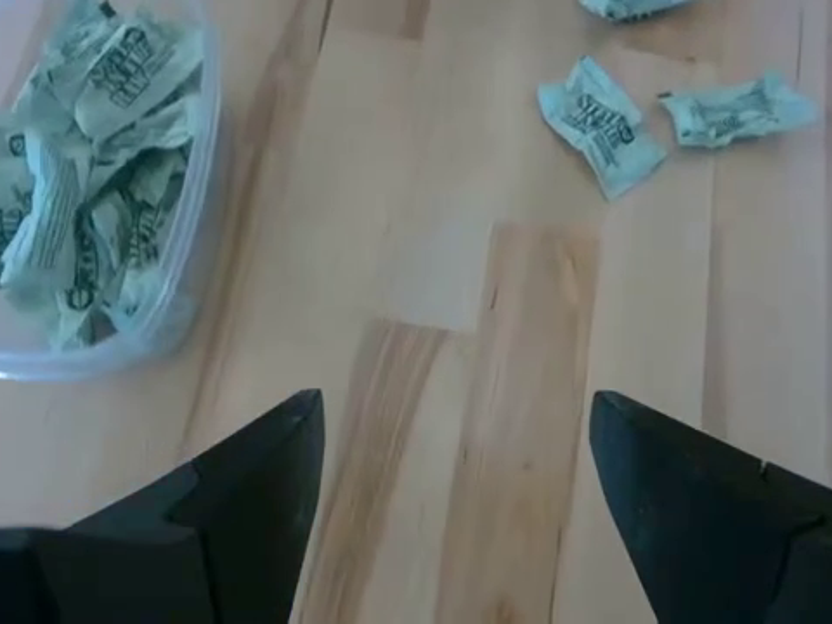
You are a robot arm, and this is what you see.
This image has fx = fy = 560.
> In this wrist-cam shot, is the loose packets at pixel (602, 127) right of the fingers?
yep
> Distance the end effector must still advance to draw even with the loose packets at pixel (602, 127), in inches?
5.8 inches
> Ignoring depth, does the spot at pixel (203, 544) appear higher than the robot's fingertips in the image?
nope
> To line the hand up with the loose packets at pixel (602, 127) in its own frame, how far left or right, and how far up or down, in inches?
right by 2.7 inches, up by 2.0 inches
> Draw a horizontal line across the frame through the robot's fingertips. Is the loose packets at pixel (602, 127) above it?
yep
